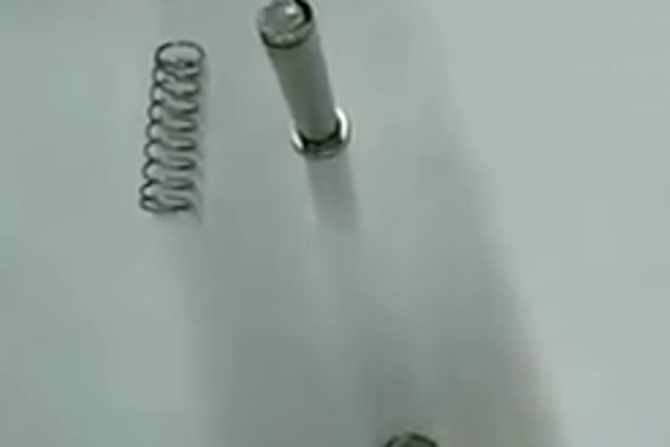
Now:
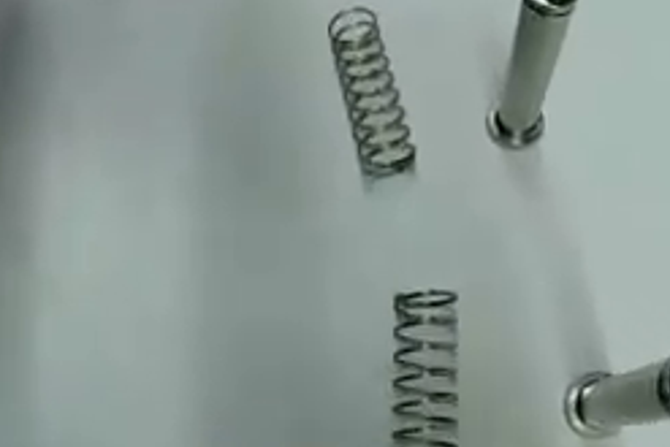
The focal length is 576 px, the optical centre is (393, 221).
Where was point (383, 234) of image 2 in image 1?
[160, 21]
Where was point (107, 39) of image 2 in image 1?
out of view
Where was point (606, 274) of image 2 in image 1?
[332, 27]
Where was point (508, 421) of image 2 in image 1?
[241, 140]
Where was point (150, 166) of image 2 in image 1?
[11, 11]
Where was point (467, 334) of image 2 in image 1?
[213, 80]
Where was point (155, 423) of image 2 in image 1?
out of view
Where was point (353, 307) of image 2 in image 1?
[134, 73]
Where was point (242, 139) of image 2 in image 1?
out of view
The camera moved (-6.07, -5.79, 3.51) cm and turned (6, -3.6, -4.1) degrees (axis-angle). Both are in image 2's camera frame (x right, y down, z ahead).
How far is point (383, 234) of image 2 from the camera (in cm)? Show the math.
Same point in image 1: (160, 21)
Lens distortion: too large to triangulate
Depth by eye ≈ 15.3 cm
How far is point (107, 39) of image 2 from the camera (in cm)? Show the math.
Same point in image 1: out of view, so can't triangulate
Depth by eye ≈ 18.7 cm
